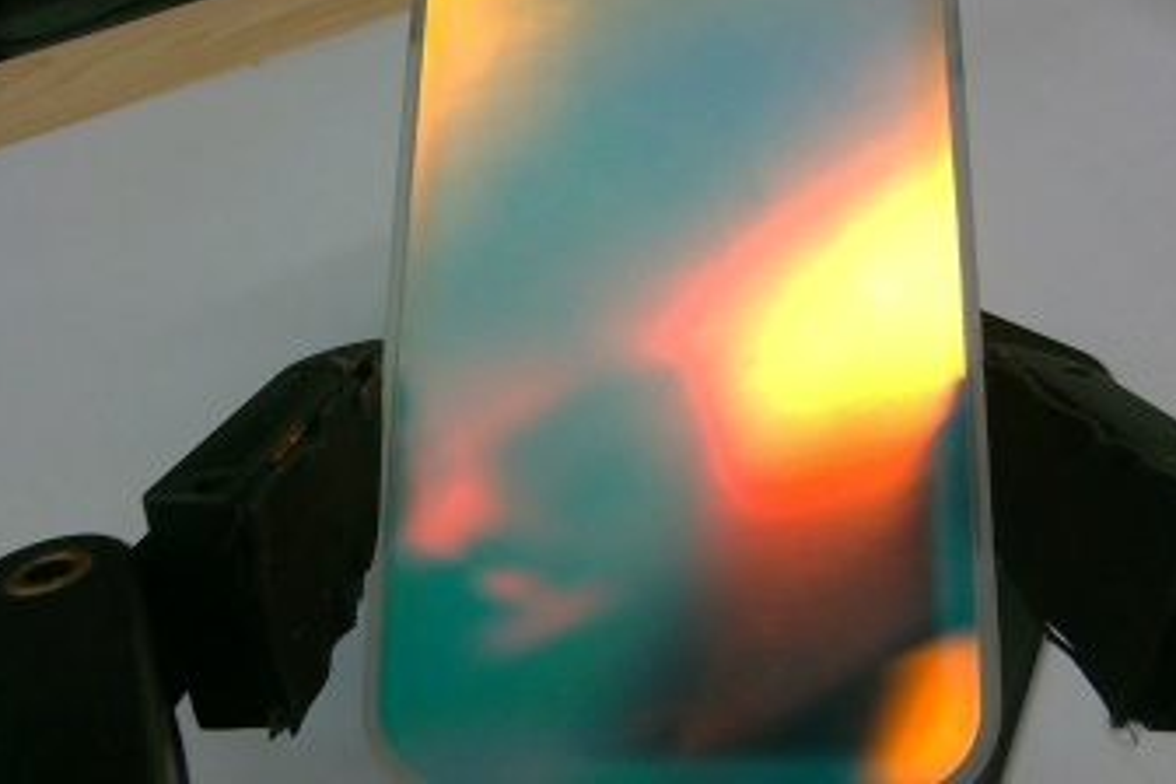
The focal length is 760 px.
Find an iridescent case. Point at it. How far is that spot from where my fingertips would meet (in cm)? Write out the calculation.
Where the fingertips would meet: at (674, 415), depth ≈ 11.4 cm
Iridescent case: at (684, 603), depth ≈ 8.1 cm
Ahead = object depth − fingertip depth = 8.1 − 11.4 = -3.3 cm
Right of the fingertips ≈ -0.2 cm
Down from the fingertips ≈ 1.8 cm
Total distance = √(ahead² + right² + down²) = √((-3.3)² + (-0.2)² + 1.8²) = 3.8 cm
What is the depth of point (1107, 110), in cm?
28.0
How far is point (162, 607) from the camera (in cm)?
6.6
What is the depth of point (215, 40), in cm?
34.7
